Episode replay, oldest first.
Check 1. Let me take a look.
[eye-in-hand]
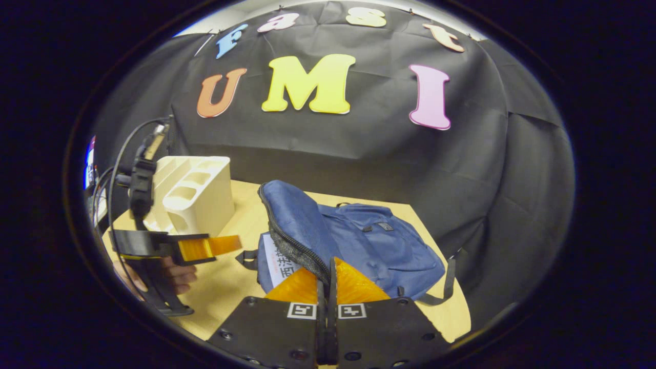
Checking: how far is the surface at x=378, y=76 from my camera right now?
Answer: ~43.4 centimeters
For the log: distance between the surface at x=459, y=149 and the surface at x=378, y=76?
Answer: ~44.7 centimeters
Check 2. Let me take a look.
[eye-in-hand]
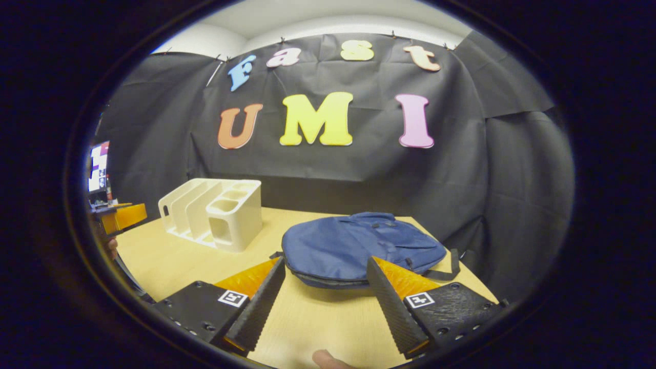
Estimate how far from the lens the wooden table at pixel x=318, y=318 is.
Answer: ~22.4 centimeters
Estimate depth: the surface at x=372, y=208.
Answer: ~79.5 centimeters
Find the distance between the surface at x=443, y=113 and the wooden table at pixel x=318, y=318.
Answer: ~99.9 centimeters
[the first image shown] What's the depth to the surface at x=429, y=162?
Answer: ~55.0 centimeters
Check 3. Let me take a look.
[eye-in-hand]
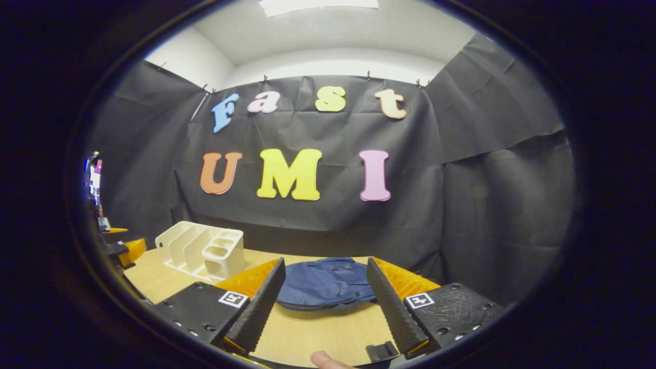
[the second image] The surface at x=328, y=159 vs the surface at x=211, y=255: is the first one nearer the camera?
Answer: no
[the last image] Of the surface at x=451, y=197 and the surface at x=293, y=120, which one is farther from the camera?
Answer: the surface at x=293, y=120
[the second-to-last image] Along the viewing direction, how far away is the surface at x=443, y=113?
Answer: ~57.3 centimeters
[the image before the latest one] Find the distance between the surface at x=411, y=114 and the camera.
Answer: ~61.9 centimeters
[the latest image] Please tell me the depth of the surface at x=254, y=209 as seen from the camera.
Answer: ~89.4 centimeters
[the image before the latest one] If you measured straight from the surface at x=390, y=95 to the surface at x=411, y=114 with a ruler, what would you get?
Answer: ~15.0 centimeters
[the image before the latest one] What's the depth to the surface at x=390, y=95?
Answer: ~62.9 centimeters
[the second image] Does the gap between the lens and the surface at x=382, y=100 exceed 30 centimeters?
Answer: yes
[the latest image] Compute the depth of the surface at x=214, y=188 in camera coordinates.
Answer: ~88.5 centimeters
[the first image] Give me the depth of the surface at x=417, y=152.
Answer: ~54.5 centimeters
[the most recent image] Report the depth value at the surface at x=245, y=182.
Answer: ~89.8 centimeters
